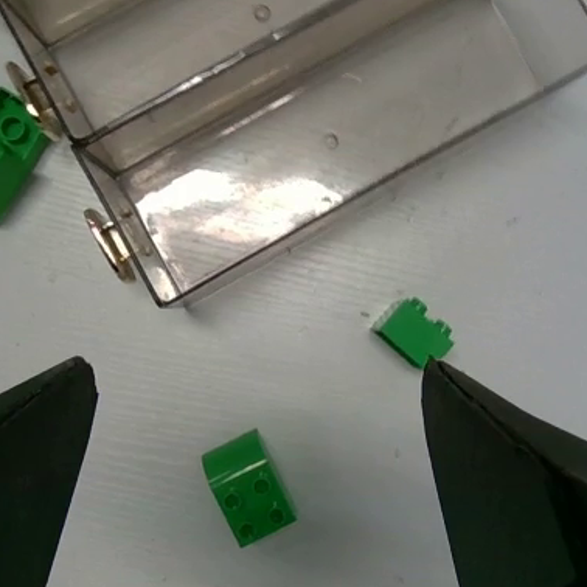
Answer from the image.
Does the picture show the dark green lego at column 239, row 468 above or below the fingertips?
below

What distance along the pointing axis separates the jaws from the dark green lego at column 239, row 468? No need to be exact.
5 centimeters

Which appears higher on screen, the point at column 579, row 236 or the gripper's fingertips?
the point at column 579, row 236

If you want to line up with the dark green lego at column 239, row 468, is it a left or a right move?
left

